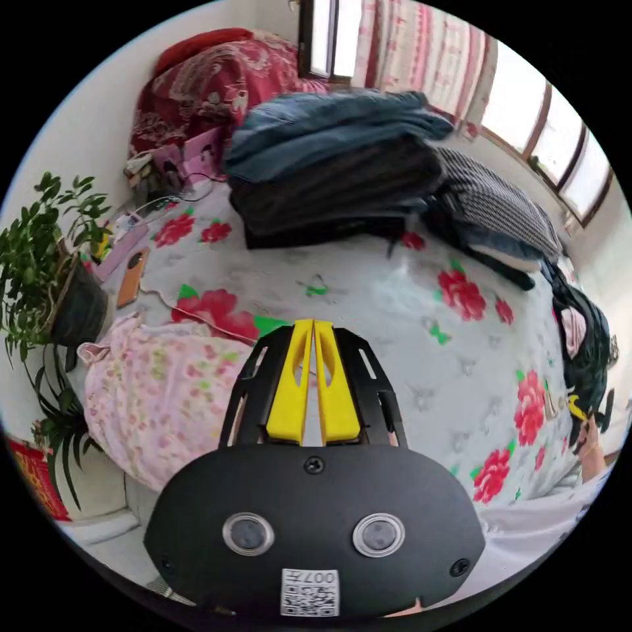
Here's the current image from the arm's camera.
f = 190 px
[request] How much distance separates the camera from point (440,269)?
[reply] It's 39.9 cm away.
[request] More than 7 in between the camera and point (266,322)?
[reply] Yep.
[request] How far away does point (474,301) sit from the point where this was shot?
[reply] Roughly 37.3 cm.
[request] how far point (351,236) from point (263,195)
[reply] I get 23.6 cm.
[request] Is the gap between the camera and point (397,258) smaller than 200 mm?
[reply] Nope.
